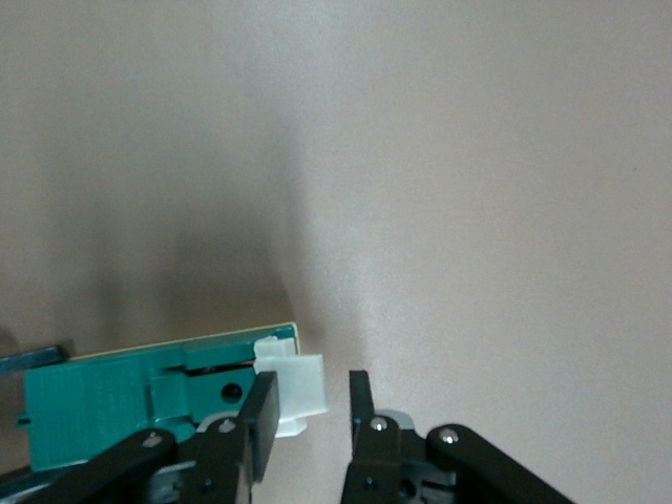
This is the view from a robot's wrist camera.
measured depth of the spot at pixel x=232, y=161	22.0 cm.
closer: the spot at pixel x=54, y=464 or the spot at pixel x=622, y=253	The spot at pixel x=54, y=464.
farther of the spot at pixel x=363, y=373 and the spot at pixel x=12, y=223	The spot at pixel x=12, y=223.
